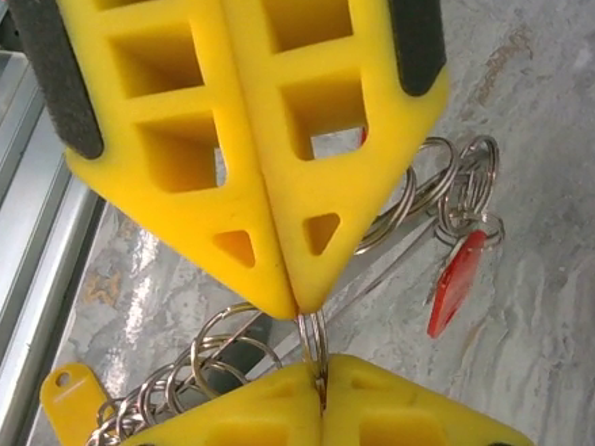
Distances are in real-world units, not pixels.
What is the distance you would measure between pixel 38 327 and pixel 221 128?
8.45 inches

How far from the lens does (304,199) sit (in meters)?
0.069

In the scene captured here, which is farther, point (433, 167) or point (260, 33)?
point (433, 167)

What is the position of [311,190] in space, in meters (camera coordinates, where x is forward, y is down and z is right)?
(0.069, -0.004, 0.002)

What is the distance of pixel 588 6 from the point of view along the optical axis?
0.321m

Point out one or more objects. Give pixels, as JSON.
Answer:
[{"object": "keys", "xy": [454, 284]}]

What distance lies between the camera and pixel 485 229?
10.18 inches

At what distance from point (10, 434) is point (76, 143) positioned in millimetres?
205

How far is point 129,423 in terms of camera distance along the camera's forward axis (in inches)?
8.70

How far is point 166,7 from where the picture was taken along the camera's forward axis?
0.201 ft

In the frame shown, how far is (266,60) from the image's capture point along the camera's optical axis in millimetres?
63

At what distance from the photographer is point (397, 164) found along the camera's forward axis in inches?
2.65

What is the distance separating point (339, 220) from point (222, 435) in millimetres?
33

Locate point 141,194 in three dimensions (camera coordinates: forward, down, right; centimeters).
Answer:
(7.0, -0.4, -2.0)

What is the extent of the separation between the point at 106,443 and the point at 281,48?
201mm

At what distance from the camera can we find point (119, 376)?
0.767ft

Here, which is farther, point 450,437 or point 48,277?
point 48,277

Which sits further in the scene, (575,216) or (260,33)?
(575,216)
